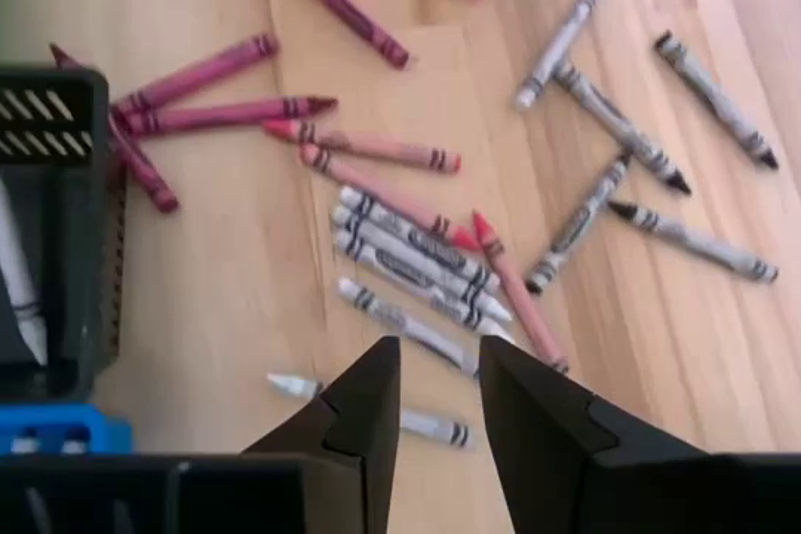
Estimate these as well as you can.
Using pixel coordinates with the origin at the top-left corner, does the pink-red crayon at x=301, y=132 have a larger x value than the grey crayon at x=663, y=227?
No
A crop window starts centred on the image; to move it farther from the black basket at x=40, y=106, should it slide right or left?
Right
Moving sideways at a steady speed, the grey crayon at x=663, y=227 would exit the picture slowest by heading which way, right or left?
Left
To set a sponge in the opposite half of the image from the black basket at x=40, y=106, should the robot put it in the right or left half?
Right
